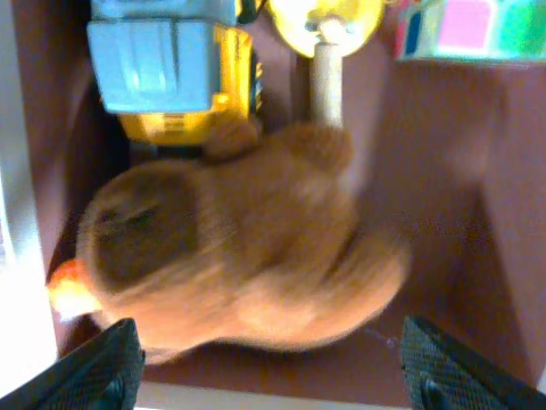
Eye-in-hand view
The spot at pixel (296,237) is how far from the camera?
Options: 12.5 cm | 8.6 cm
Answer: 12.5 cm
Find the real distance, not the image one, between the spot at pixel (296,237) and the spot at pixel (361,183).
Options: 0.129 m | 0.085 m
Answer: 0.085 m
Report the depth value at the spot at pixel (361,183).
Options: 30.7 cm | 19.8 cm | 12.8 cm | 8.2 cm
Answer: 19.8 cm
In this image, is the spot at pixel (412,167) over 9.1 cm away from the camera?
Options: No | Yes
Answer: Yes
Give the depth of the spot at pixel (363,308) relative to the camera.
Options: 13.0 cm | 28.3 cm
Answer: 13.0 cm
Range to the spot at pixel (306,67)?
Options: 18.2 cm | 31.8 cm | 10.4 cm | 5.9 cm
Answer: 18.2 cm
